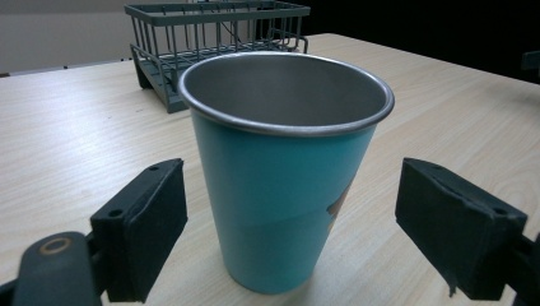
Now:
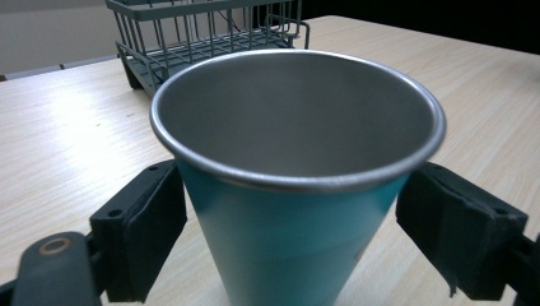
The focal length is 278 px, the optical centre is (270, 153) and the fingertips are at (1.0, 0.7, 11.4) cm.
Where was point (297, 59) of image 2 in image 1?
[292, 59]
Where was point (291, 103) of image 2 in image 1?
[285, 95]
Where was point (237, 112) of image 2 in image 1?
[242, 100]
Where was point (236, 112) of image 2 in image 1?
[241, 100]
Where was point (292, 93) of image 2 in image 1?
[287, 87]
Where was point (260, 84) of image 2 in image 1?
[261, 78]
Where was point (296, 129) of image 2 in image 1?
[289, 118]
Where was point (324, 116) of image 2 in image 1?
[312, 107]
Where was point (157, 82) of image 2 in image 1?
[166, 82]
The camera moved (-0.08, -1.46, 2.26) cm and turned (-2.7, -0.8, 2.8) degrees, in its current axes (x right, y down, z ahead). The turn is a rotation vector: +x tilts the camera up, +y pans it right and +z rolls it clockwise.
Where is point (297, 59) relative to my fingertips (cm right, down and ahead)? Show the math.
In image 1: (292, 59)
Lens distortion: small
Without the rotation = (292, 59) rotated by (2.7, 0.8, -2.8) degrees = (291, 43)
Disparity in y = 43 - 59 = -16 px
Pixels from centre = 43 - 153 = -110 px
Depth = (focal length * move down - pixels from centre * move ahead) / disparity = (278 * (-1.46) - (-110) * 2.26) / (-16) = (-405.88 - (-248.6)) / (-16) = -157.28 / (-16) = 9.8 cm
Right of the camera = (x - centre x) * depth / focal length = (297 - 270) * 9.8 / 278 = 1.0 cm
Down from the camera = (y - centre y) * depth / focal length = (59 - 153) * 9.8 / 278 = -3.3 cm
From the fingertips = (right, down, depth) - fingertips = (1.0, -3.3, 9.8) - (1.0, 0.7, 11.4) = (0.0, -4.0, -1.6) cm
Would the fingertips close on that exact spot? no
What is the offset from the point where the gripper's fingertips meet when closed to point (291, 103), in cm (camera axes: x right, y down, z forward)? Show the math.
In image 1: (285, 95)
Lens distortion: small
Without the rotation = (285, 95) rotated by (2.7, 0.8, -2.8) degrees = (286, 80)
Disparity in y = 80 - 103 = -23 px
Pixels from centre = 80 - 153 = -73 px
Depth = (focal length * move down - pixels from centre * move ahead) / disparity = (278 * (-1.46) - (-73) * 2.26) / (-23) = (-405.88 - (-164.98)) / (-23) = -240.9 / (-23) = 10.5 cm
Right of the camera = (x - centre x) * depth / focal length = (291 - 270) * 10.5 / 278 = 0.8 cm
Down from the camera = (y - centre y) * depth / focal length = (103 - 153) * 10.5 / 278 = -1.9 cm
From the fingertips = (right, down, depth) - fingertips = (0.8, -1.9, 10.5) - (1.0, 0.7, 11.4) = (-0.2, -2.6, -0.9) cm
Would the fingertips close on that exact spot? no
